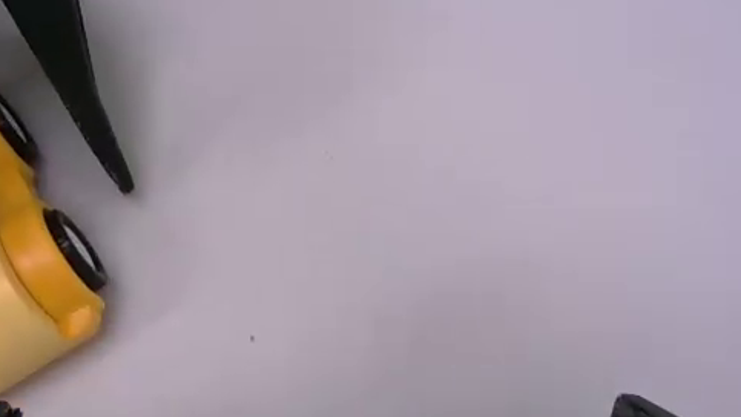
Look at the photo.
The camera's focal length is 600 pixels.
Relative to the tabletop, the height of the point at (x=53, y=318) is 23 mm.
